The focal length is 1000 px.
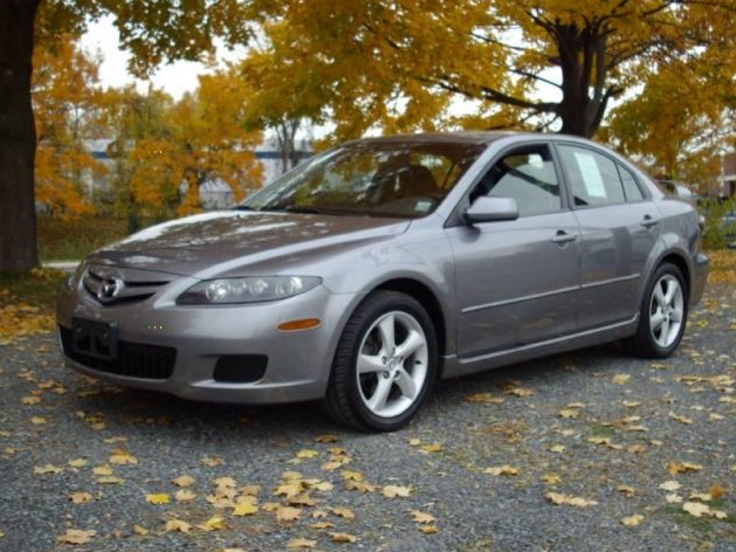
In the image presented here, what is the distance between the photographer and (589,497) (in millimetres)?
4170

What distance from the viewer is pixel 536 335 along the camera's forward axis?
5.95 meters

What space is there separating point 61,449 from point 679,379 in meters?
3.97

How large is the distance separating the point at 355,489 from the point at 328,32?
31.3 ft

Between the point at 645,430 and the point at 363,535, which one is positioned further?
the point at 645,430

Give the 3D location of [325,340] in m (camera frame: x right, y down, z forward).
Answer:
(-0.20, 0.31, 4.75)

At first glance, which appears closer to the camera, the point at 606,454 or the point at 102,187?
the point at 606,454

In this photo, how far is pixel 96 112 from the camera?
3619 cm

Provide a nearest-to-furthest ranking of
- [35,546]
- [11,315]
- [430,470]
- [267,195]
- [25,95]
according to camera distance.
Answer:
[35,546]
[430,470]
[267,195]
[11,315]
[25,95]

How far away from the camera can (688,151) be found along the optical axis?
41.4 meters

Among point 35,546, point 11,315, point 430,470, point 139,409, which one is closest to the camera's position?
point 35,546

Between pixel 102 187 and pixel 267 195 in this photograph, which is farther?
pixel 102 187

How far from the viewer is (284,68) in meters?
15.2

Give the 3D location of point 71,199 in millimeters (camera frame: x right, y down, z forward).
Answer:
(-8700, -2253, 29395)

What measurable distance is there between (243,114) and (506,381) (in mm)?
28439

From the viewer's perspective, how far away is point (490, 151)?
5.97m

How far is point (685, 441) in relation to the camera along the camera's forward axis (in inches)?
199

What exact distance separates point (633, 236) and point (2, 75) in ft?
26.1

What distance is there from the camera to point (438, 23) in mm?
12961

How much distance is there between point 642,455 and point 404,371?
1.25m

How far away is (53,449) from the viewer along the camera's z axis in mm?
4681

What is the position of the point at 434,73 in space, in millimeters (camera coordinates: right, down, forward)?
(989, -3009, 14728)

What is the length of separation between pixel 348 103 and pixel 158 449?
467 inches
